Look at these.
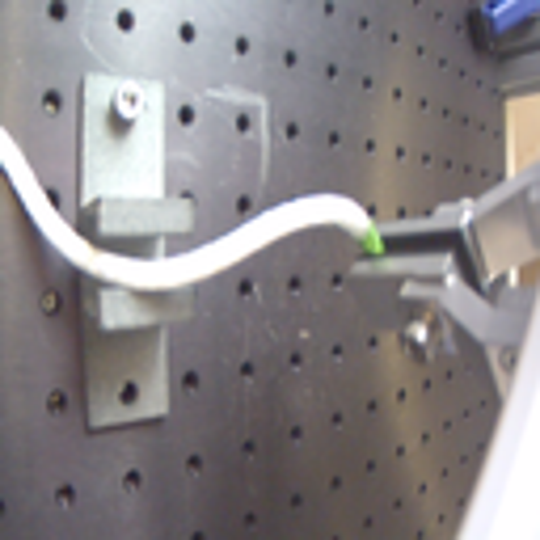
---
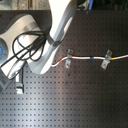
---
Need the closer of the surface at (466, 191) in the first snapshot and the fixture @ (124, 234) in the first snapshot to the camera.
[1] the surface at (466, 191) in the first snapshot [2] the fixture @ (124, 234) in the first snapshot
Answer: 2
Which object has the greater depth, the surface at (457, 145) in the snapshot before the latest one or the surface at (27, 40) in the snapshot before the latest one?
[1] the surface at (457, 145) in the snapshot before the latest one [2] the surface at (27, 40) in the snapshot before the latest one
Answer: 1
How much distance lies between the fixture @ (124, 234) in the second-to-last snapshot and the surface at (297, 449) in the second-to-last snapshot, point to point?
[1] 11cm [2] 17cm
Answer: 1
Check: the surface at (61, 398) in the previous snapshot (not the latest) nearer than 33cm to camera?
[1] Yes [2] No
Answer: 1
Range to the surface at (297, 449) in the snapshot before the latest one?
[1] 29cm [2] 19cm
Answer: 2
